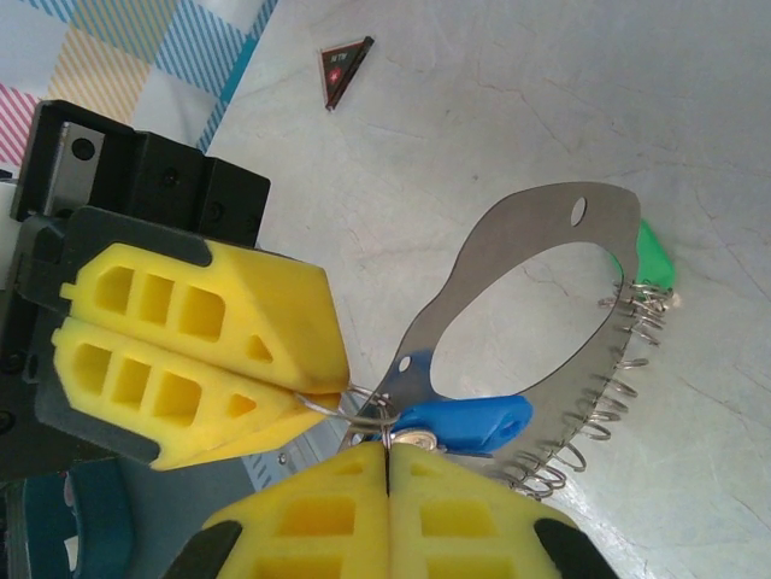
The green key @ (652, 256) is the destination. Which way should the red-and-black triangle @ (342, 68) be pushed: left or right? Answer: Right
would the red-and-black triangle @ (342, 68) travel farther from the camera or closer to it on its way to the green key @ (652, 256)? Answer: Closer
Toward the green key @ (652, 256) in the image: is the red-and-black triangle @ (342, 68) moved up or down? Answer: Down
